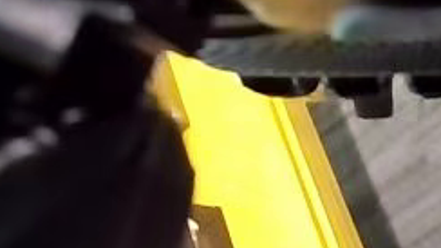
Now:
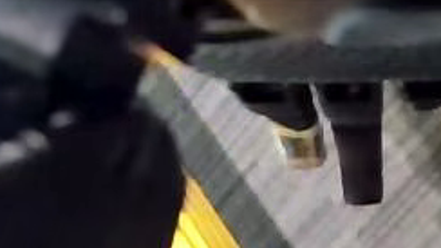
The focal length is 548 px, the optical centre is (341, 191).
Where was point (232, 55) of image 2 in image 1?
on the gripper
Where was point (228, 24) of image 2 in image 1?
on the gripper
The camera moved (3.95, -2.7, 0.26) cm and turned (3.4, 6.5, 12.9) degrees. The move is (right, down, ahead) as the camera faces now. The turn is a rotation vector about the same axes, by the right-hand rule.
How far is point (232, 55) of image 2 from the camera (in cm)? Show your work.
In image 1: it moves with the camera, so can't triangulate
Depth by eye: about 7.2 cm
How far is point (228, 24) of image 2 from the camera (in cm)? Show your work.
In image 1: it moves with the camera, so can't triangulate
Depth by eye: about 6.0 cm
